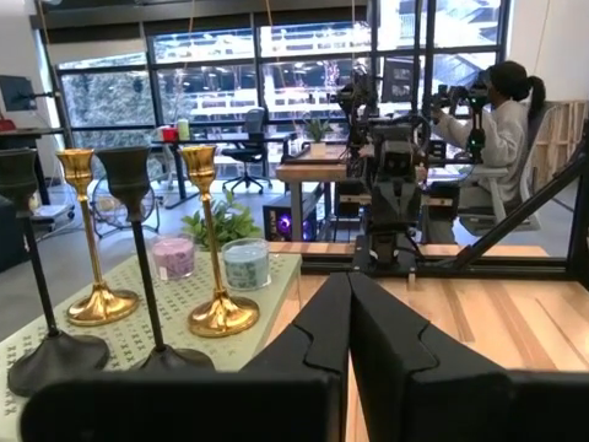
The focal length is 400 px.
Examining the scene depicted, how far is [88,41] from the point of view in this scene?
198.44 inches

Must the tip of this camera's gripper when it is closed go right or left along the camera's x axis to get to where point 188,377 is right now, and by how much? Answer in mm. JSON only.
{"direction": "left", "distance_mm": 25}

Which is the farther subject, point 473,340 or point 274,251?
point 274,251

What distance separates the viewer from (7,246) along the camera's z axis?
11.094ft

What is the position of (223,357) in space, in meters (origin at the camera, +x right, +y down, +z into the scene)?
(-0.058, 0.114, 0.332)

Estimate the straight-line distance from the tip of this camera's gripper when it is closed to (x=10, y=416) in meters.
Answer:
0.31

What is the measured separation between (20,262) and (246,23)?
343.2 centimetres

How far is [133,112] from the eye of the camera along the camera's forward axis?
5146mm

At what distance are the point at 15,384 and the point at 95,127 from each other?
5.62m

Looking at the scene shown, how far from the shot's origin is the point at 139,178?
0.833ft

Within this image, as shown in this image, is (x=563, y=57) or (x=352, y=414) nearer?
(x=352, y=414)

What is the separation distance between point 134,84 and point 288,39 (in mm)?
2032

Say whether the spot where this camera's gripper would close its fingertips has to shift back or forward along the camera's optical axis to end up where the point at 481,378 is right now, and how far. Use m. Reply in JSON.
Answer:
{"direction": "back", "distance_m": 0.070}

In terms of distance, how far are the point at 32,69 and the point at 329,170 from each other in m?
4.50

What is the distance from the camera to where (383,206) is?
0.63 m

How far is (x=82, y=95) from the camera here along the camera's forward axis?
517.6 cm

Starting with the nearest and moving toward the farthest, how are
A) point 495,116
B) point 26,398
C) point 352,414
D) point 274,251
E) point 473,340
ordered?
point 26,398 < point 352,414 < point 473,340 < point 274,251 < point 495,116

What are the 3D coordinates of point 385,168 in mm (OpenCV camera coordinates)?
(147, -83, 630)

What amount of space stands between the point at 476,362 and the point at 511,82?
2387 millimetres

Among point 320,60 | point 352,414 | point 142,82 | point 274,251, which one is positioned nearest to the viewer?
point 352,414

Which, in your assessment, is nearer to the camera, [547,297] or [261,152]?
[547,297]

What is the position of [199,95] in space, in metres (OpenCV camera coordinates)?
(-1.171, -1.556, 4.985)

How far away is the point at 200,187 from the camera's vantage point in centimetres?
35.0

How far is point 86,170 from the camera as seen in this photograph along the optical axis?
375 mm

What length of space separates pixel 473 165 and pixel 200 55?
380.2cm

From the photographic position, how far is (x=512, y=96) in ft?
6.74

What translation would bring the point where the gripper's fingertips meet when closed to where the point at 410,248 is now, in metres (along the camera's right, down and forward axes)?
(0.234, 0.039, 0.734)
